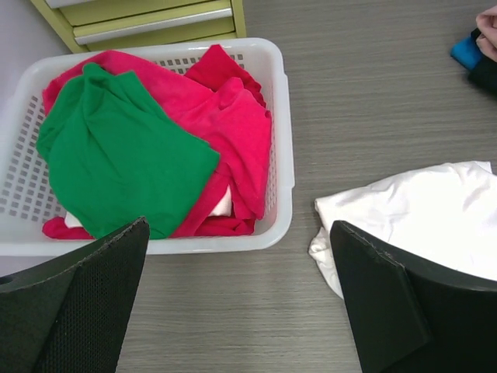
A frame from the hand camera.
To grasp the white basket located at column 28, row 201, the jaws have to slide left.
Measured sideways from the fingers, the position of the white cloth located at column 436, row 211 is 23 cm right.
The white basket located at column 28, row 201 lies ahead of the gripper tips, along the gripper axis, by 15 cm.
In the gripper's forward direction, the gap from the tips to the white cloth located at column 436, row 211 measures 12 cm.
